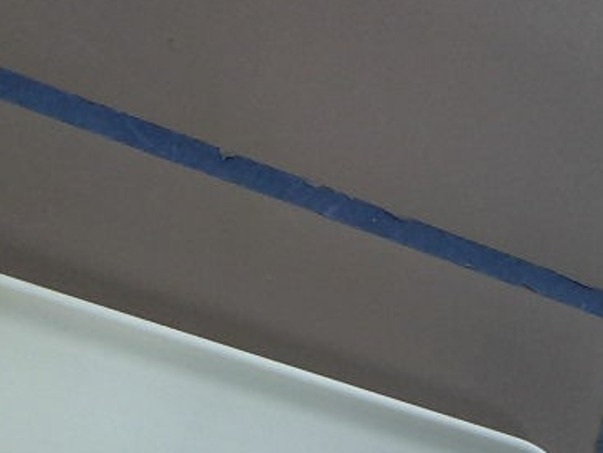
The point at (x=304, y=447) is at a depth of 26.0 cm.
The estimated depth of the point at (x=23, y=50) from the camera is 25.6 cm.
The camera sees the point at (x=587, y=384) at a depth of 27.8 cm.
The point at (x=304, y=447) and the point at (x=7, y=60) sit about 16.0 cm from each other.
Relative to the camera, the point at (x=7, y=60) sits at a depth of 25.5 cm.
The point at (x=514, y=205) lies at roughly 27.8 cm from the camera.
